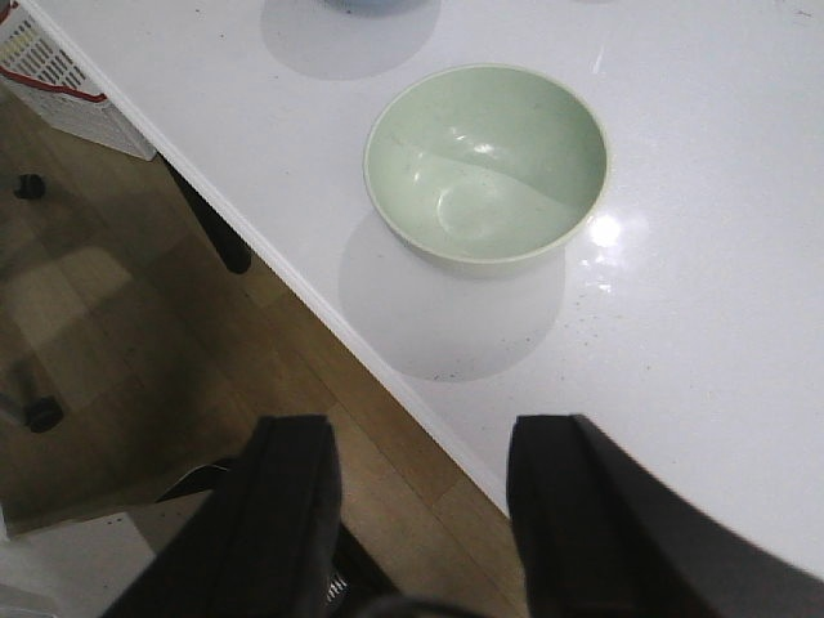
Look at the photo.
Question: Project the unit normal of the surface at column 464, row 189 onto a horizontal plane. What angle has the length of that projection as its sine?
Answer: 13°

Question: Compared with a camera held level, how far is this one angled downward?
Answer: 66°

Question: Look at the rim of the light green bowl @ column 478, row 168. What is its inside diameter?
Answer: 12.2 cm

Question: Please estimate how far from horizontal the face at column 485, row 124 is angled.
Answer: 60°

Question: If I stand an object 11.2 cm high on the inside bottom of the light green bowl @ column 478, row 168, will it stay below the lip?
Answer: No

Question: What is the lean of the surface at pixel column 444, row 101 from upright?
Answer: 19°

